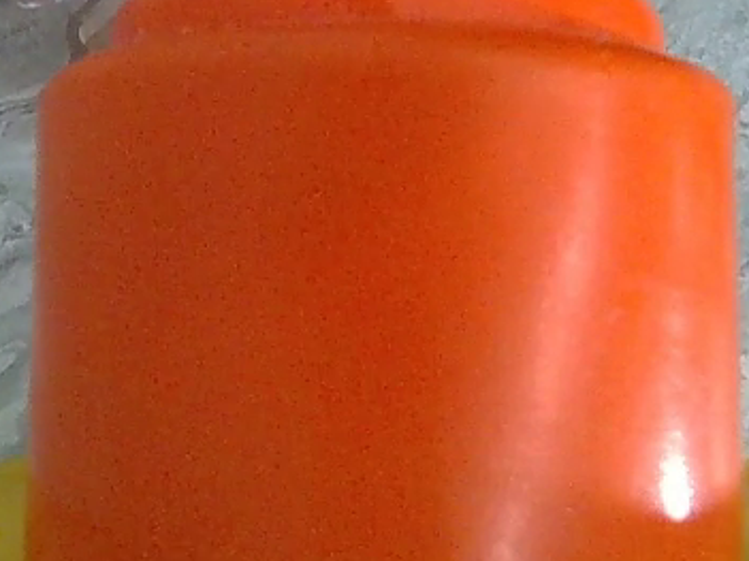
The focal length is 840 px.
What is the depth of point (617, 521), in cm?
5.2
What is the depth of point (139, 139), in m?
0.054
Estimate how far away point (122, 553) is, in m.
0.053
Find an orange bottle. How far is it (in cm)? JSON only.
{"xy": [387, 357], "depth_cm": 5.0}
